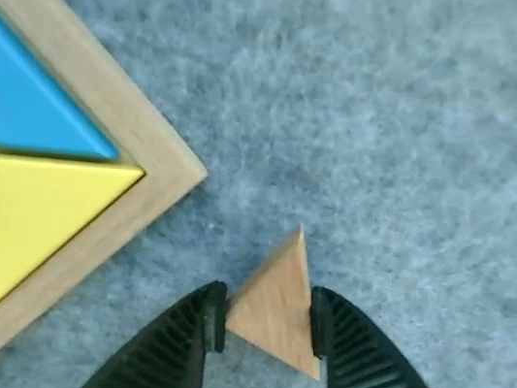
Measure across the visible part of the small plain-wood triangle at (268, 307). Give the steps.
Actual size ≈ 2.1 cm
Edges: (228, 312), (310, 302)
Size in pixels = √((310 - 228)² + (312 - 302)²) = 83 px
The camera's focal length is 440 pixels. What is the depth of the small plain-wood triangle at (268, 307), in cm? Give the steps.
Distance = focal length · actual size / size in pixels = 440 · 2.1 / 83 = 11.1 cm
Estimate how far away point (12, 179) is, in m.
0.106
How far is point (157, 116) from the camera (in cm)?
10.7
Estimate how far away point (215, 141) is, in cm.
11.4
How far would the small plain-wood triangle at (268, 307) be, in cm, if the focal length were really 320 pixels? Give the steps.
Distance = focal length · actual size / size in pixels = 320 · 2.1 / 83 = 8.1 cm
